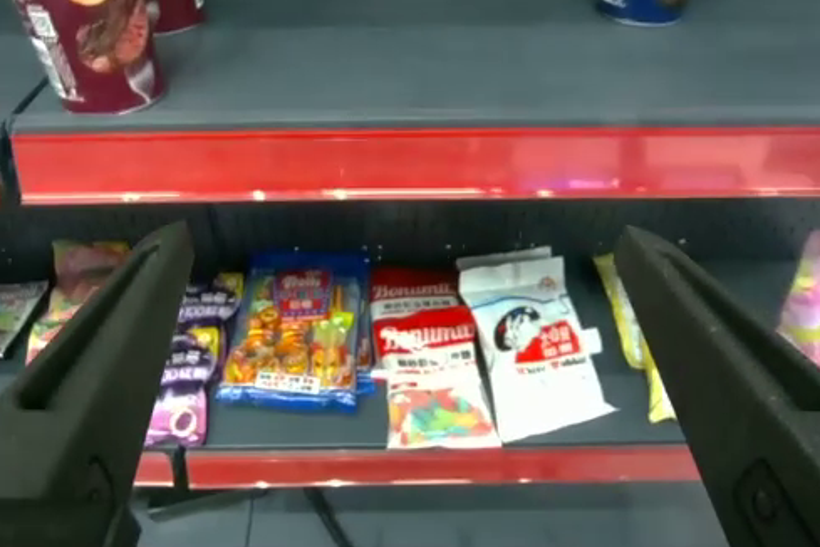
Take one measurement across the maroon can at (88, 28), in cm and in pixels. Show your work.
Real span ≈ 6.2 cm
Endpoints: (33, 40), (146, 16)
Span in pixels = √((146 - 33)² + (40 - 16)²) = 116 px
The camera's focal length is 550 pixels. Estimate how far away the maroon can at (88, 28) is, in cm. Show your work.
Depth = focal length · real span / span in pixels = 550 · 6.2 / 116 = 29.4 cm
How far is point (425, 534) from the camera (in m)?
0.939
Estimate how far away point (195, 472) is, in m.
0.622
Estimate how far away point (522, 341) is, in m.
0.661
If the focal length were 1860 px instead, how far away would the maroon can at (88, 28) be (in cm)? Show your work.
Depth = focal length · real span / span in pixels = 1860 · 6.2 / 116 = 99.4 cm
